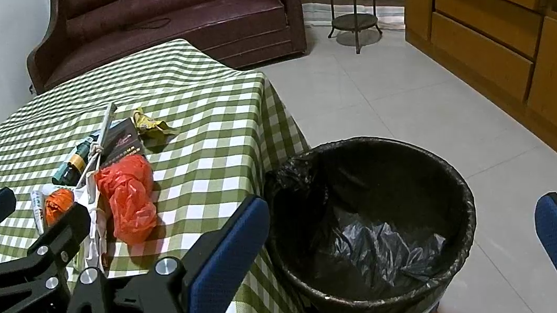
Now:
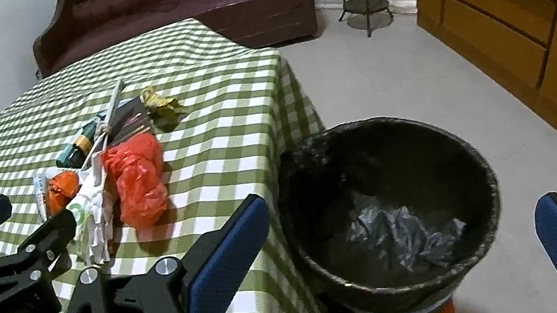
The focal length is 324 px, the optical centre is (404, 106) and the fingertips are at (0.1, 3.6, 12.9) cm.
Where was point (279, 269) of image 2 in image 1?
[260, 283]
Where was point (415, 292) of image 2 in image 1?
[392, 305]
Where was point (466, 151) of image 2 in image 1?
[444, 169]
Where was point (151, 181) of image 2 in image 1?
[141, 200]
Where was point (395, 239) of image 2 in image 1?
[378, 254]
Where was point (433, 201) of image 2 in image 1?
[416, 216]
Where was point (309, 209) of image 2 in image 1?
[294, 226]
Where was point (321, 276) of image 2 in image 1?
[303, 290]
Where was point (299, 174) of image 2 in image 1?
[283, 193]
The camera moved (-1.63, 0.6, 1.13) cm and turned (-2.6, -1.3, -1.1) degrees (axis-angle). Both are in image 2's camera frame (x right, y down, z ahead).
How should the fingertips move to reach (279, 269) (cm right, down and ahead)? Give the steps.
Match in image 1: (260, 283)
Lens distortion: too large to triangulate
Depth by eye ~ 18.7 cm
Right of the camera ~ -8.4 cm
Down from the camera ~ 11.0 cm
Offset = (right, down, depth) - fingertips = (-8.4, 11.0, 18.7) - (0.1, 3.6, 12.9) = (-8.5, 7.4, 5.8) cm
Between the fingers? no
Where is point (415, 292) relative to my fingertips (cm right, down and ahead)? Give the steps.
Match in image 1: (392, 305)
Lens distortion: too large to triangulate
Depth by eye ~ 22.5 cm
Right of the camera ~ 0.9 cm
Down from the camera ~ 14.6 cm
Offset = (right, down, depth) - fingertips = (0.9, 14.6, 22.5) - (0.1, 3.6, 12.9) = (0.8, 11.0, 9.6) cm
Between the fingers? no
